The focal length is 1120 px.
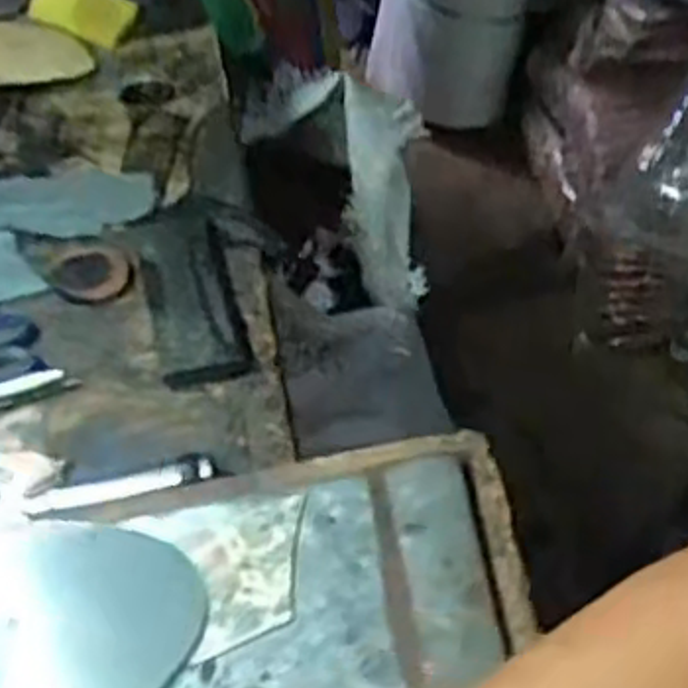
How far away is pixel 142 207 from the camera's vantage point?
881 millimetres

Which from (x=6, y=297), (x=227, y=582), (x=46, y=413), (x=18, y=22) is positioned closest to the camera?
(x=227, y=582)

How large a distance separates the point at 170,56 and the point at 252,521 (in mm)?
551

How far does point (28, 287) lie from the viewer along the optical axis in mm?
803

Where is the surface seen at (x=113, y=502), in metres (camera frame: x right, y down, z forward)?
(-0.129, 0.091, 0.656)

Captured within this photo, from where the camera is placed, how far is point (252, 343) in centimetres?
76.1

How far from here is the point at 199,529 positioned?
621 millimetres

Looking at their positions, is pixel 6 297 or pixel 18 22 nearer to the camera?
pixel 6 297

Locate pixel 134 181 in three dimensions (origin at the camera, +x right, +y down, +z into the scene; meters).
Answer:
(-0.159, -0.125, 0.905)

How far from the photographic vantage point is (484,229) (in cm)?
203.2

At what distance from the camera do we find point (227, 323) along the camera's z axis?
0.762 metres

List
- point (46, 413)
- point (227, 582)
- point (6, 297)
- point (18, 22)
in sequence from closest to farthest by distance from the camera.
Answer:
1. point (227, 582)
2. point (46, 413)
3. point (6, 297)
4. point (18, 22)

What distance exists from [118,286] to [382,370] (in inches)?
19.54

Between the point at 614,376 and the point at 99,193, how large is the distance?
1.136 meters

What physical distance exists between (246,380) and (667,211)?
3.938ft

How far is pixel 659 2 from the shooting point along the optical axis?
185.9 centimetres

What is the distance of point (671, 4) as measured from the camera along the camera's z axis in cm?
184.1

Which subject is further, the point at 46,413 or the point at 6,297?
the point at 6,297

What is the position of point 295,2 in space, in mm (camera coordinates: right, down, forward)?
(-46, -350, 1188)

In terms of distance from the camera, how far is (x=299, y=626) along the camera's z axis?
57.5cm

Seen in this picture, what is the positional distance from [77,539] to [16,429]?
121 mm

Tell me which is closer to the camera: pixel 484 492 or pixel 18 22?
pixel 484 492

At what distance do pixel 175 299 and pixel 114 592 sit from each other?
0.778 ft
